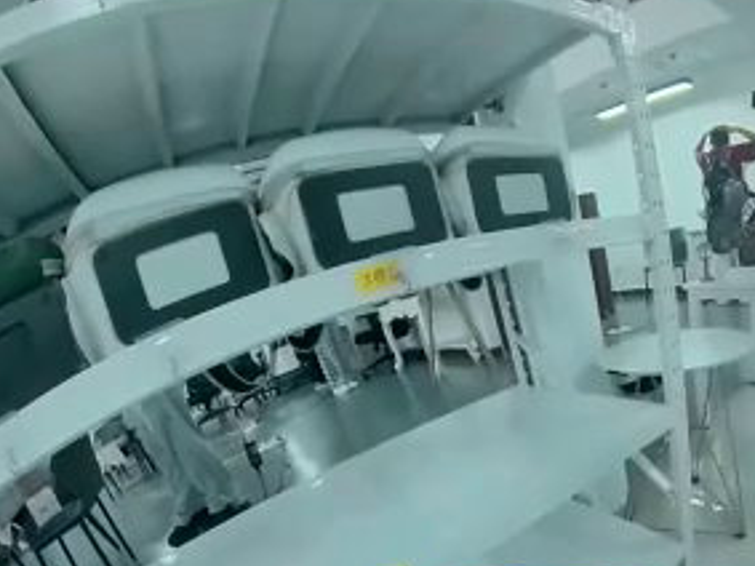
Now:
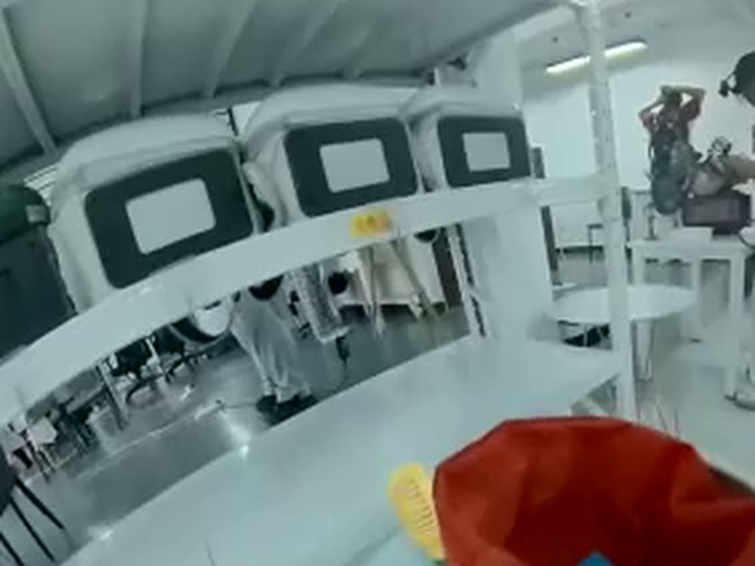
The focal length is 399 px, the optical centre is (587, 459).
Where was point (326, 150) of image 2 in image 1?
[344, 198]
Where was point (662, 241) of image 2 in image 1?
[719, 282]
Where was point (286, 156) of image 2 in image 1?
[301, 205]
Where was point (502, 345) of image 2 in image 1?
[551, 397]
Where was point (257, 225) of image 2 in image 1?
[274, 277]
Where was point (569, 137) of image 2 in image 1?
[618, 176]
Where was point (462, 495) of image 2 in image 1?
out of view
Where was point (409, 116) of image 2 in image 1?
[436, 159]
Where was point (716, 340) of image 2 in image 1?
out of view
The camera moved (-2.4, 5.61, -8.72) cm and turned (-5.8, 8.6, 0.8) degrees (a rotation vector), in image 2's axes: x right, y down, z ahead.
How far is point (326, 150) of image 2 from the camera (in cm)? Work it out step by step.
In image 1: (344, 198)
Lens distortion: too large to triangulate
Depth ≈ 47.3 cm
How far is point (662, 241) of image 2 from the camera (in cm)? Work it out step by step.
In image 1: (719, 282)
Lens distortion: too large to triangulate
Depth ≈ 179.1 cm
